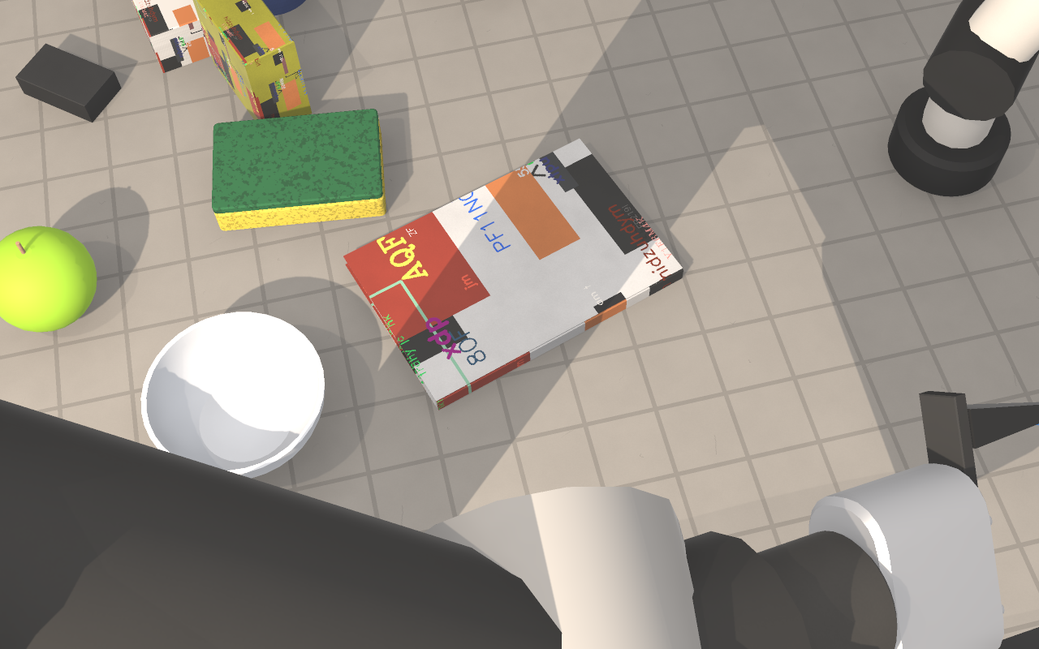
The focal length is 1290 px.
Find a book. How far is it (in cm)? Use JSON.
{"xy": [510, 271], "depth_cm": 80.7}
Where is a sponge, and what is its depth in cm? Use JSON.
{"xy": [298, 169], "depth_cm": 83.0}
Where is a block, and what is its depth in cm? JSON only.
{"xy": [68, 83], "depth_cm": 88.0}
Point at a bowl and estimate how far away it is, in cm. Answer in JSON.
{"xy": [234, 393], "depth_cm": 77.6}
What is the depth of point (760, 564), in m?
0.421
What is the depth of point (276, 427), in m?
0.764
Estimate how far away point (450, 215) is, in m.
0.829
